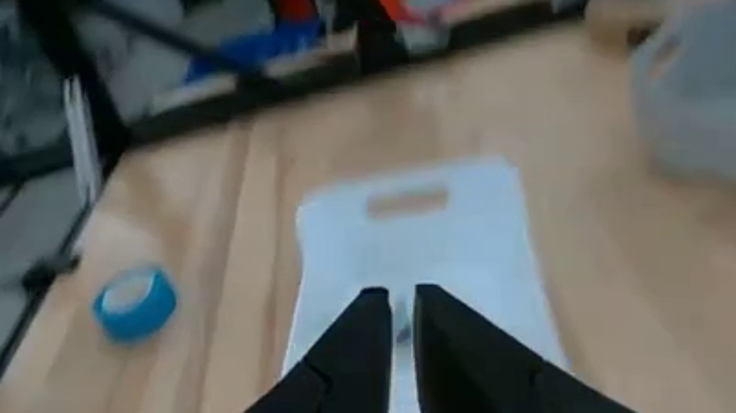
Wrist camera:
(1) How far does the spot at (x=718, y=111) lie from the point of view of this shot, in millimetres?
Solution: 489 mm
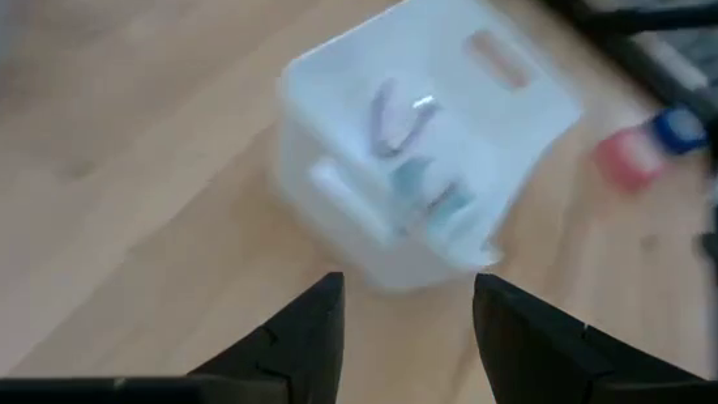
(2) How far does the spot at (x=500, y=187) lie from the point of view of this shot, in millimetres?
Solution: 316 mm
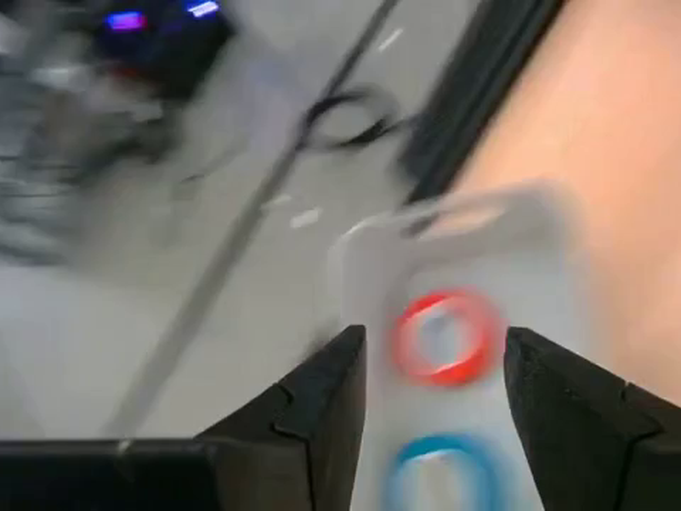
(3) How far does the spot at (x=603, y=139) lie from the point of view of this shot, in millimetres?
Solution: 284 mm
